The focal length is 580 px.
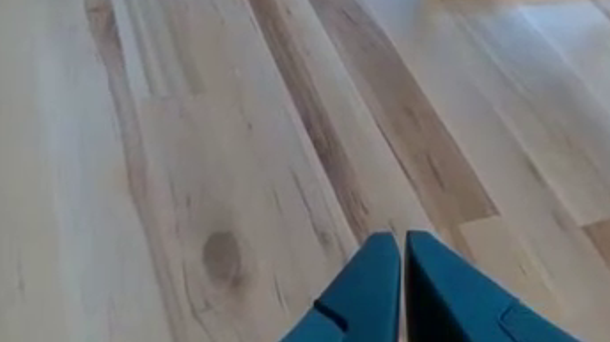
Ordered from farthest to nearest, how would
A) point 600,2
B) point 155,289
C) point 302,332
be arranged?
point 600,2 → point 155,289 → point 302,332

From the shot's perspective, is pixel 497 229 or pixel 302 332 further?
pixel 497 229

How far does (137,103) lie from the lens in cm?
31.7

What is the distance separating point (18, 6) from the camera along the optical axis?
0.352 metres

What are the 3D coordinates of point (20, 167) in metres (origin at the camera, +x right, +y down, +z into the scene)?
(-0.133, -0.002, 0.279)

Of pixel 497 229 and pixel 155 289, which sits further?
pixel 497 229

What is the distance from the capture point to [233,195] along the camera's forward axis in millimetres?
289

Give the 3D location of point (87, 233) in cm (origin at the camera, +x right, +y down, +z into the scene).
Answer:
(-9.6, 2.7, 26.3)

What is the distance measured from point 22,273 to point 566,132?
323 mm

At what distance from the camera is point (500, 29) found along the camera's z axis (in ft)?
1.426

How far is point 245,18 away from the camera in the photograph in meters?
0.384

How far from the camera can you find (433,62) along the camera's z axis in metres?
0.390

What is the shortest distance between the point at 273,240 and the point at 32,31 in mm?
192

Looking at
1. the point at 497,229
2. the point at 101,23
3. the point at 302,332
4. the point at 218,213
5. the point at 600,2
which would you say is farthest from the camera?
the point at 600,2

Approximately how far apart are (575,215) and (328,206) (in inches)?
5.76

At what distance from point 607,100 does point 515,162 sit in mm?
118

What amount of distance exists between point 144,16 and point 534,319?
34.4cm

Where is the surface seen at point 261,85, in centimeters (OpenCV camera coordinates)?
(-2.5, -5.1, 34.4)

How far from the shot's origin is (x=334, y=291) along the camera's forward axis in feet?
0.259

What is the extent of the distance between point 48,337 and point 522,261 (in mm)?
222

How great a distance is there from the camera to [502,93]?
383mm

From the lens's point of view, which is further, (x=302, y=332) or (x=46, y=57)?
(x=46, y=57)

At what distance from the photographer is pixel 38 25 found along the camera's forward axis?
1.128 ft
